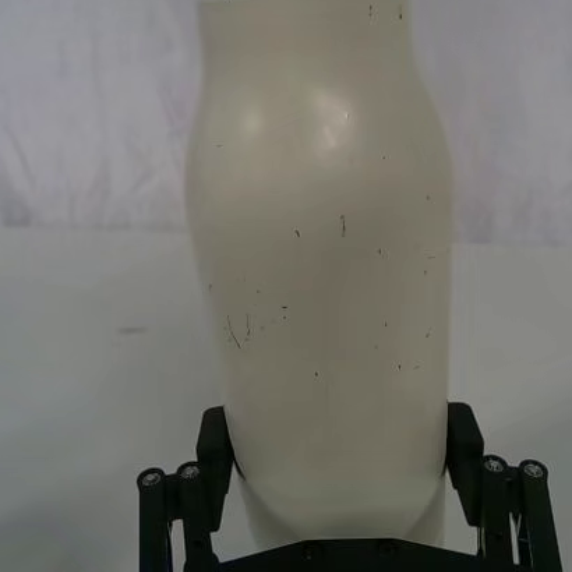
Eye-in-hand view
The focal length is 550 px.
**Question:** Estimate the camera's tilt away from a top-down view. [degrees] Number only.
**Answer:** 62

